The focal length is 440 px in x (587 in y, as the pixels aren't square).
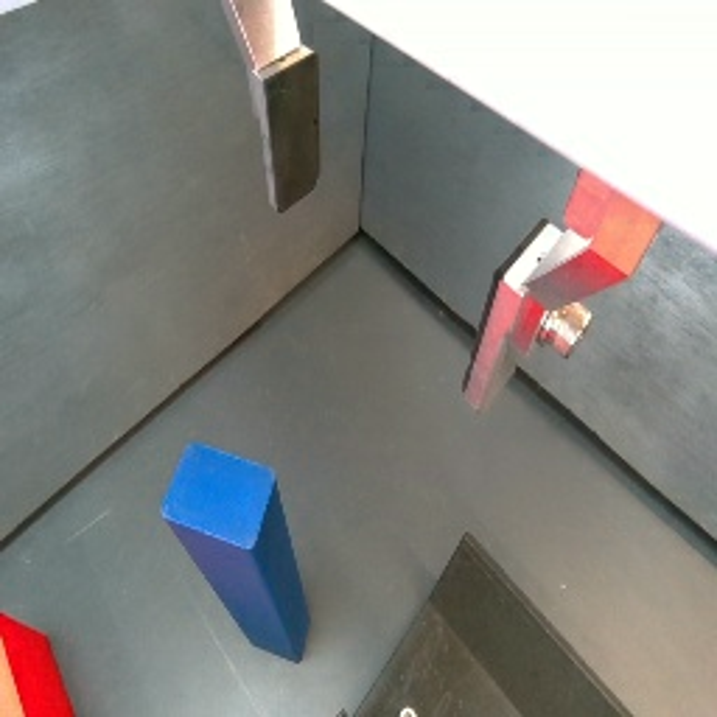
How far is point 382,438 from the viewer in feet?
1.050

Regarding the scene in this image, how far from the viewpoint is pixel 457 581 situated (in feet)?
0.824

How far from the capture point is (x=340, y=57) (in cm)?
39.1

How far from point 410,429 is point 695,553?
0.630ft

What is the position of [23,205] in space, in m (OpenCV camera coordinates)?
(-0.208, -0.074, 0.277)

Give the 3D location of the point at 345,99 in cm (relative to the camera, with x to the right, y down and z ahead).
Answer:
(-0.4, -17.8, 39.6)

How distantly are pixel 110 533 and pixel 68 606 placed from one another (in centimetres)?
3.8

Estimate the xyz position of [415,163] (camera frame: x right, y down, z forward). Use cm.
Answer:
(5.8, -13.0, 38.4)

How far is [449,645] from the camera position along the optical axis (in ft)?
0.822

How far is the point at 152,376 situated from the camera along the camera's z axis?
321mm

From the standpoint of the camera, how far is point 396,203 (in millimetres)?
394

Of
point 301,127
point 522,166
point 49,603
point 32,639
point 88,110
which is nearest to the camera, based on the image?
point 301,127

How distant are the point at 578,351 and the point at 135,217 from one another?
326 mm

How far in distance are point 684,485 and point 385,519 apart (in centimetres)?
19.7

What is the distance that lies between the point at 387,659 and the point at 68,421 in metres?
0.238

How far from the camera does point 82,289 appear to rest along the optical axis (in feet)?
0.970

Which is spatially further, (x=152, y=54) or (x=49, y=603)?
(x=152, y=54)

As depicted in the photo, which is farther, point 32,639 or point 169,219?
point 169,219

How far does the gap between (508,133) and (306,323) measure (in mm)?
197

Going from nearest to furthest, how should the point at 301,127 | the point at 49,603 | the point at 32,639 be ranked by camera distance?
the point at 301,127, the point at 32,639, the point at 49,603

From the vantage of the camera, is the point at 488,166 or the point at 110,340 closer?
the point at 110,340

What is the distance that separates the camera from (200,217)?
334 millimetres

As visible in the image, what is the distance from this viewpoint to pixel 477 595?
0.804 ft
